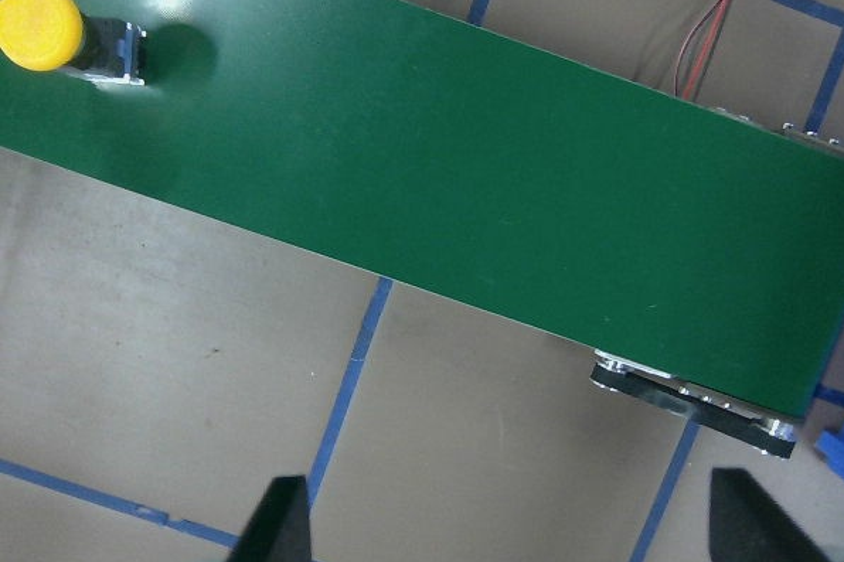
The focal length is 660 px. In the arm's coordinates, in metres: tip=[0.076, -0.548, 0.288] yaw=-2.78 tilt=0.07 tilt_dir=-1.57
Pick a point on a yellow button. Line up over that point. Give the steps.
Yellow button: pixel (41, 26)
Going straight down, the gripper lands at: (465, 311)
Offset right in the image ~ -0.193 m
Offset up in the image ~ 0.156 m
Image right, in the arm's axes = (cos(yaw), sin(yaw)) = (cos(-2.78), sin(-2.78)) = (-0.935, -0.354)
Image up, in the arm's axes = (-sin(yaw), cos(yaw)) = (0.354, -0.935)
Move = offset right * image right + offset up * image up = -0.193 * (-0.935, -0.354) + 0.156 * (0.354, -0.935) = (0.236, -0.078) m
New position = tip + move = (0.076, -0.548) + (0.236, -0.078) = (0.312, -0.626) m
Distance to move = sqrt(0.236**2 + (-0.078)**2) = 0.249 m
Lined up before the move (within 0.02 m)? 0.249 >= 0.02, so no
